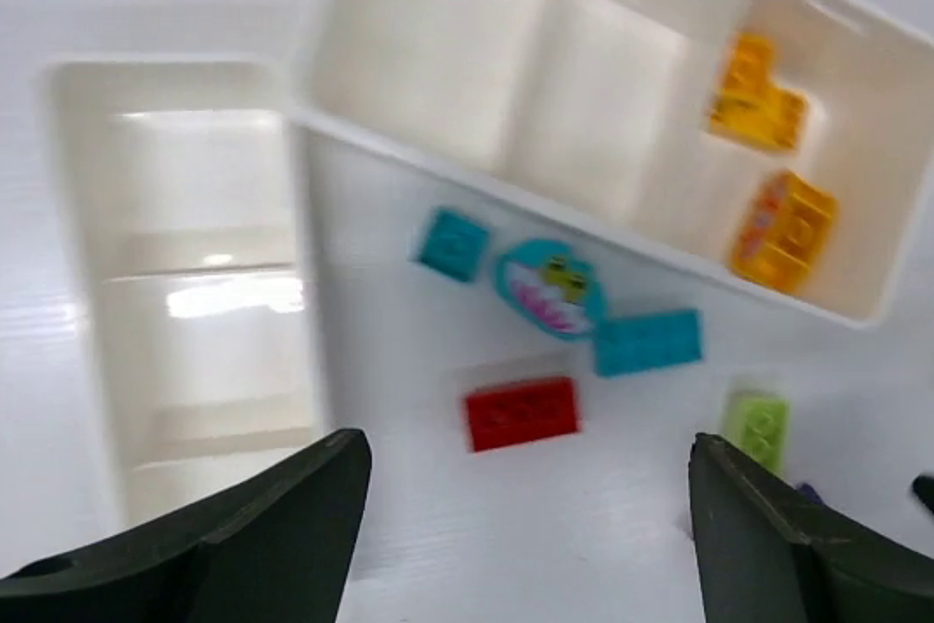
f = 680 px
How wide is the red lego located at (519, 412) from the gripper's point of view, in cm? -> 3.4 cm or so.
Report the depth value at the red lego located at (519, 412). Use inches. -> I'd say 14.8 in.
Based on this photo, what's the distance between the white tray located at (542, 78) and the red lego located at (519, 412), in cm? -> Just about 18.1 cm.
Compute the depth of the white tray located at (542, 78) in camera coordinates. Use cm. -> Close to 36.4 cm.
